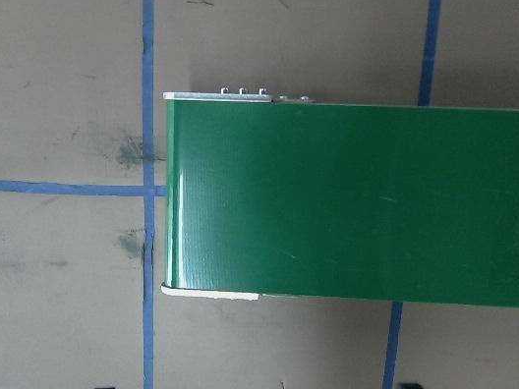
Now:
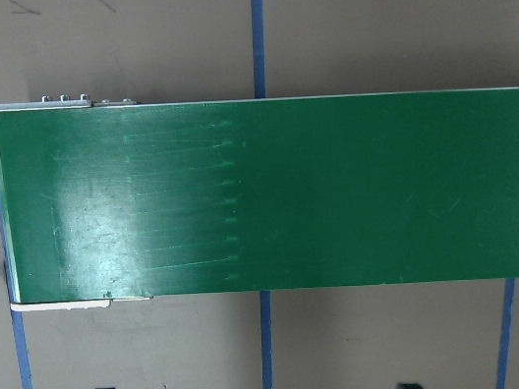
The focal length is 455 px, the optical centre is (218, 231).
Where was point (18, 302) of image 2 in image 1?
[169, 285]
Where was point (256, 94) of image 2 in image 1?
[420, 100]
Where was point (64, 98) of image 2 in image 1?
[243, 91]
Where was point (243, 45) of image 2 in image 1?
[413, 50]
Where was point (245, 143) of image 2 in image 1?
[421, 152]
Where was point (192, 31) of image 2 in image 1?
[362, 32]
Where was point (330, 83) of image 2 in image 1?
[499, 95]
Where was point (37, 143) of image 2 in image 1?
[213, 134]
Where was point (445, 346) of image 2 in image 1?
out of view
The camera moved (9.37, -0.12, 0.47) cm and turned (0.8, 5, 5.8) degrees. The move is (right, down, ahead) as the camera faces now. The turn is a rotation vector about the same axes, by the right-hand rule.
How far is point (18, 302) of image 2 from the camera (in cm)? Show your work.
In image 1: (169, 285)
Lens distortion: small
Without the rotation = (169, 285) rotated by (-0.8, -5, -5.8) degrees = (134, 299)
Parallax in x = 134 - 18 = 116 px
Pixels from centre = 134 - 218 = -84 px
Depth = (focal length * move right - pixels from centre * move ahead) / parallax = (455 * 9.37 - (-84) * 0.47) / 116 = (4263.35 - (-39.48)) / 116 = 4302.83 / 116 = 37.1 cm
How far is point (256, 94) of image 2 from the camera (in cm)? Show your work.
In image 1: (420, 100)
Lens distortion: small
Without the rotation = (420, 100) rotated by (-0.8, -5, -5.8) degrees = (360, 94)
Parallax in x = 360 - 256 = 104 px
Pixels from centre = 360 - 218 = 142 px
Depth = (focal length * move right - pixels from centre * move ahead) / parallax = (455 * 9.37 - 142 * 0.47) / 104 = (4263.35 - 66.74) / 104 = 4196.61 / 104 = 40.4 cm
